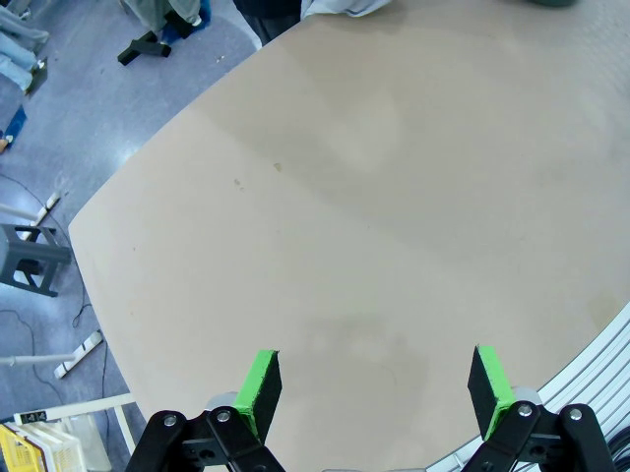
How far away from the viewer does the point at x=80, y=49 sit? Roughly is fine. Answer: 202 cm.
How far away from the viewer does the point at x=130, y=121 sit? Roughly is fine. Answer: 170 cm.
How far away from the viewer does the point at x=213, y=160 sit? Roughly is fine. Answer: 47 cm.
How far away from the viewer does the point at x=180, y=135 sit? Roughly is fine. Answer: 49 cm.
How far away from the viewer does the point at x=468, y=17 sit? Roughly is fine. Answer: 41 cm.
